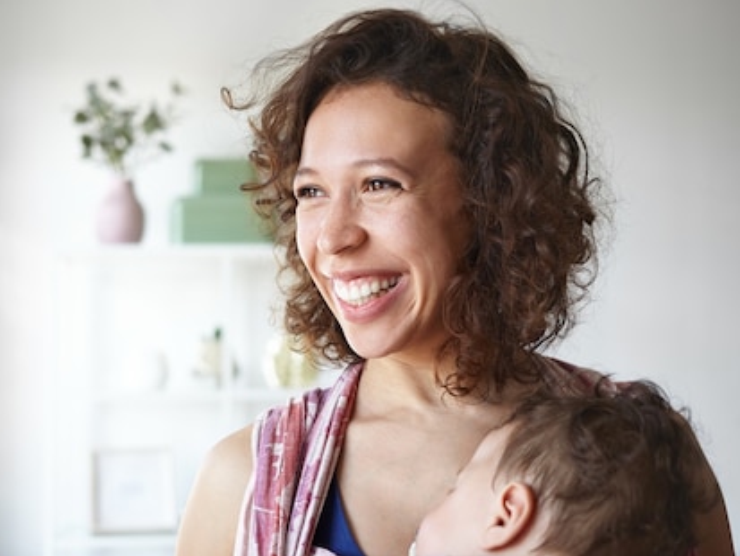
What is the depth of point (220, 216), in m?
3.824
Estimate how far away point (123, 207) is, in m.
3.814
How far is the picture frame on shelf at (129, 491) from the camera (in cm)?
387.7
